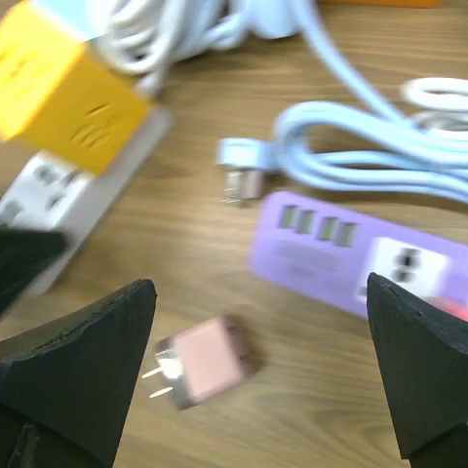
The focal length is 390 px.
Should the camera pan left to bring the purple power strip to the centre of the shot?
no
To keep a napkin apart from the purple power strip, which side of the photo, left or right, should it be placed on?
left
